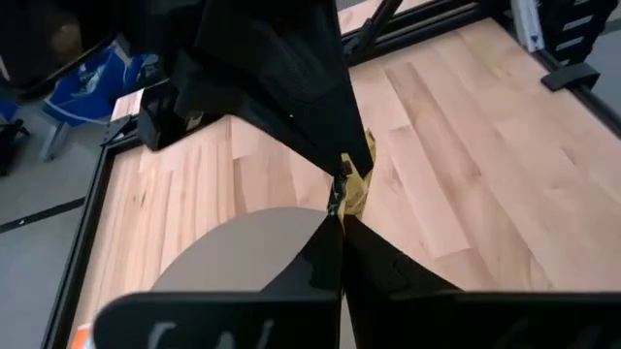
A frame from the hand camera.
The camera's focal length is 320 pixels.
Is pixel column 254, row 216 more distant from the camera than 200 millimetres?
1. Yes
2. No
1
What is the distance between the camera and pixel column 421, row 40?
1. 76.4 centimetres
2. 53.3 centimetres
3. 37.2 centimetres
2
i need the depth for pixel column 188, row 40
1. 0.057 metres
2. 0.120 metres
2
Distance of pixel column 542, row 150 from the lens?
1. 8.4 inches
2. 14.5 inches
2
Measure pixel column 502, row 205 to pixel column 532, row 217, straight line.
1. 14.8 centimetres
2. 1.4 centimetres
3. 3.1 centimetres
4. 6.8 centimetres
3
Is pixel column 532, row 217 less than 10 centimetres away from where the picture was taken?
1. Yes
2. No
2
